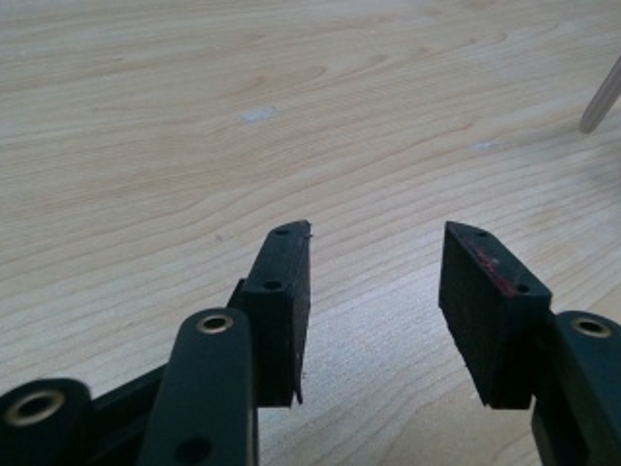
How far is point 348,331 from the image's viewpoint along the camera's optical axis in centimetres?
14.7

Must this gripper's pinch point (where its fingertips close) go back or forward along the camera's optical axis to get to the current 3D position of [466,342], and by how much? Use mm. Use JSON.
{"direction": "back", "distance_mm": 25}

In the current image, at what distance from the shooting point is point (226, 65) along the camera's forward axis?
278 mm

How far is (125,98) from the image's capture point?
24.7 cm

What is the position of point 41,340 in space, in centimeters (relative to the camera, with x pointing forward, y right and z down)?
(14.3, -8.8, 3.5)

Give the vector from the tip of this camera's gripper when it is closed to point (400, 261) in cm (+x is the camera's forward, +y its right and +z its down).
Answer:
(5.6, 2.0, 0.4)

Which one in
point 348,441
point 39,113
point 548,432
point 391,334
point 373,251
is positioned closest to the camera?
point 548,432

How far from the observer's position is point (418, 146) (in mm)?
221

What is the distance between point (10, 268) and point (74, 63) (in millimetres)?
168

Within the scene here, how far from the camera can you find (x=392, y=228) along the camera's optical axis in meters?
0.18

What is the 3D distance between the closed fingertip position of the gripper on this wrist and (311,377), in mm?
48

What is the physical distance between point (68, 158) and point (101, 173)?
0.073ft

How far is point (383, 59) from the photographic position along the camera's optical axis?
0.956 feet

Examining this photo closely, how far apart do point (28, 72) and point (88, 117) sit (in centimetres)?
6.8

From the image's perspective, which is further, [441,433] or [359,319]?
[359,319]

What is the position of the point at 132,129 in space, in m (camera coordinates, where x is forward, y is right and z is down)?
(0.227, -0.093, -0.055)

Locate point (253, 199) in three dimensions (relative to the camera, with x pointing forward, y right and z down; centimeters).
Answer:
(19.2, -2.5, -1.5)

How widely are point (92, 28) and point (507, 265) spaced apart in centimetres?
33.9

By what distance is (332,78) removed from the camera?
0.887 ft

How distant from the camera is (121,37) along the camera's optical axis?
0.986ft

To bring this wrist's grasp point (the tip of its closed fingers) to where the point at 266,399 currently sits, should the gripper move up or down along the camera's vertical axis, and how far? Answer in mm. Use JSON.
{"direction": "down", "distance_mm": 23}

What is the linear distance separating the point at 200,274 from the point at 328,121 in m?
0.12

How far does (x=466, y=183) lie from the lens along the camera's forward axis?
20.2 centimetres

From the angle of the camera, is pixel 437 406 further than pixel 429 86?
No

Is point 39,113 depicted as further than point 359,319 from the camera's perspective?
Yes

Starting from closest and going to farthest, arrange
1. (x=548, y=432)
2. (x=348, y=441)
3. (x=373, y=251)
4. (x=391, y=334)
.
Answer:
(x=548, y=432)
(x=348, y=441)
(x=391, y=334)
(x=373, y=251)

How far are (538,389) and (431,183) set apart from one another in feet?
0.46
